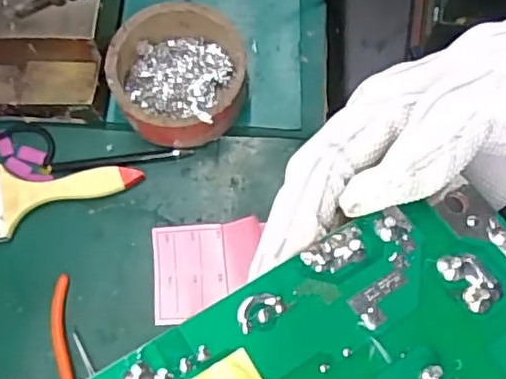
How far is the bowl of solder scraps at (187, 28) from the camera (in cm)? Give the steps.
Endpoints: (176, 1), (176, 149)
Physical size ≈ 13.5 cm
Apparent size = 149 - 1 = 148 px
Focal length ≈ 620 px
Depth = focal length * physical size / apparent size = 620 * 13.5 / 148 = 56.6 cm
